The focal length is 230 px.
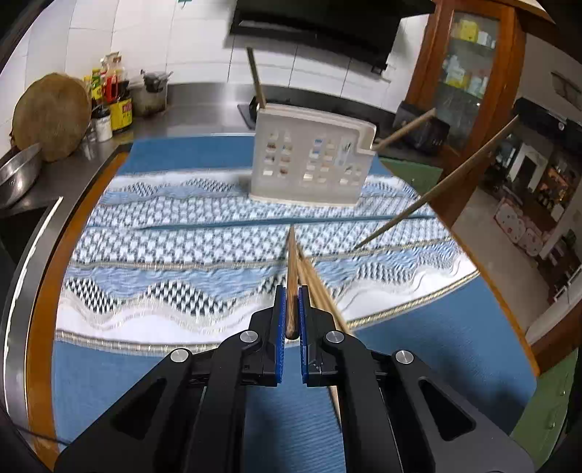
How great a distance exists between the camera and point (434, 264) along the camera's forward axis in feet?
1.068

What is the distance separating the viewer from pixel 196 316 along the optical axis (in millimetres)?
202

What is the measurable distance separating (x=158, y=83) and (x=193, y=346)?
853 millimetres

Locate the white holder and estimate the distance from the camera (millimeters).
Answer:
(309,160), 316 millimeters

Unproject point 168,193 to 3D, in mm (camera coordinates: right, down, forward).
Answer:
(-202, -71, 328)

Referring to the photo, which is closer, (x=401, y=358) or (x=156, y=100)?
(x=401, y=358)

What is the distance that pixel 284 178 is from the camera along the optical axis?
33.5cm

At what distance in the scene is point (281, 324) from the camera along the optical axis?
89 millimetres

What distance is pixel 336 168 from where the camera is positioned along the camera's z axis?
0.332m

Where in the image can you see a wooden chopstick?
[291, 277]

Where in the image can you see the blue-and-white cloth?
(182, 255)

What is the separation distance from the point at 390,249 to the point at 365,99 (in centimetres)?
127.2

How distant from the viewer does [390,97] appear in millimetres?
1199

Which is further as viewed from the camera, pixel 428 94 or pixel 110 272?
pixel 428 94

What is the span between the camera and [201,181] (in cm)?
37.3

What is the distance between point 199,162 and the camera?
419 millimetres

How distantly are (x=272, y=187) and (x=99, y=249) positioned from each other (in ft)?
0.893

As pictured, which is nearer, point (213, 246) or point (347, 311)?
point (347, 311)

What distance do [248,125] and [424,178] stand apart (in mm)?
953

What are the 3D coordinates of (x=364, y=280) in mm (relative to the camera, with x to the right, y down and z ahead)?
(95, 57, 277)
